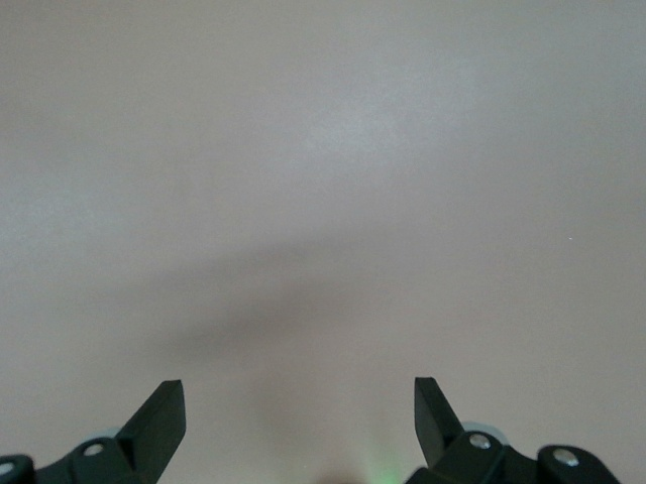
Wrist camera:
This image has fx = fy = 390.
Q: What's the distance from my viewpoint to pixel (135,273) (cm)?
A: I'd say 62.6 cm.
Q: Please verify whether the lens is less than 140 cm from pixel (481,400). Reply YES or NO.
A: YES
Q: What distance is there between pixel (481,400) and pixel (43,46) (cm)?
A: Somewhere around 89.1 cm.
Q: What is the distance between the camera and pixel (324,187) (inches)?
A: Around 24.0 in.
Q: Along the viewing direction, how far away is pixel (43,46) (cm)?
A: 57.5 cm from the camera.
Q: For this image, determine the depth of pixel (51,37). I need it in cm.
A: 57.3 cm from the camera.
